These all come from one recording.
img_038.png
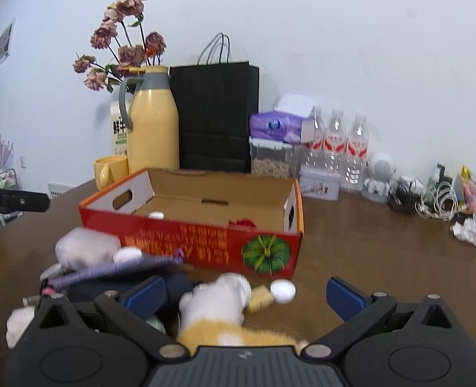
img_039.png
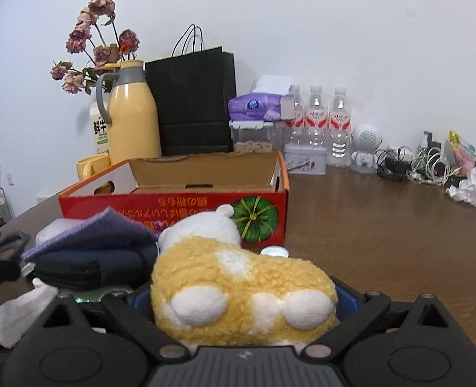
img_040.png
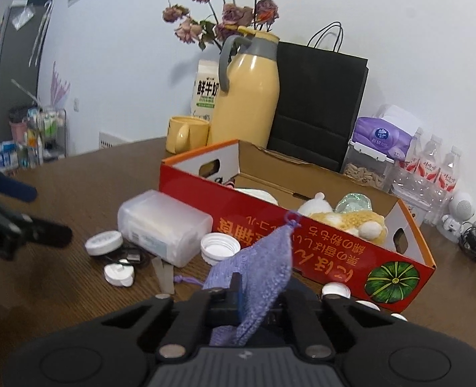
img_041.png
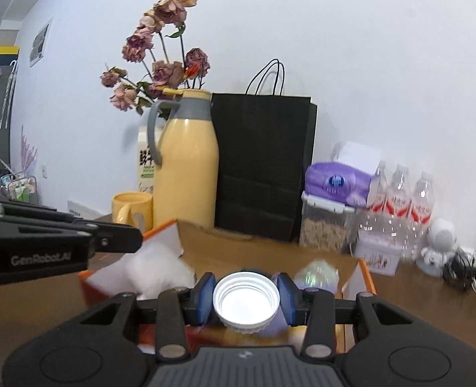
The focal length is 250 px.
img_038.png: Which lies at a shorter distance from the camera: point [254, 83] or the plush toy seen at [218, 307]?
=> Closer: the plush toy seen at [218, 307]
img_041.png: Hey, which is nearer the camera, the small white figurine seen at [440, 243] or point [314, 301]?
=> It's point [314, 301].
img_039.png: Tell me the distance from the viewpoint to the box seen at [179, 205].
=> It's 27.8cm away.
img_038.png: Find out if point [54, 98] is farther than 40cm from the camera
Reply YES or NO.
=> YES
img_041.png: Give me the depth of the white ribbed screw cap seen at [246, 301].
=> Estimated at 12.4cm.
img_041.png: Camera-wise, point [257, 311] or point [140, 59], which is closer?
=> That's point [257, 311].
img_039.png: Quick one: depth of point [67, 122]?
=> Looks like 88.4cm.
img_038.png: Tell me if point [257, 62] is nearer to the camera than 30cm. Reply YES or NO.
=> NO
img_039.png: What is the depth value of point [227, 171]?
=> Roughly 49.2cm.
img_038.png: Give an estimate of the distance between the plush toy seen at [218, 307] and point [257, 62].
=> About 67.4cm.
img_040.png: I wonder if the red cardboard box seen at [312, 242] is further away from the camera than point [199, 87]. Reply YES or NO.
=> NO
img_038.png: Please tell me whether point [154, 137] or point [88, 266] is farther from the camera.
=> Point [154, 137] sits farther back.
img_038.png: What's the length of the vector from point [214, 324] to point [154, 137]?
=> Roughly 49.9cm in a straight line.
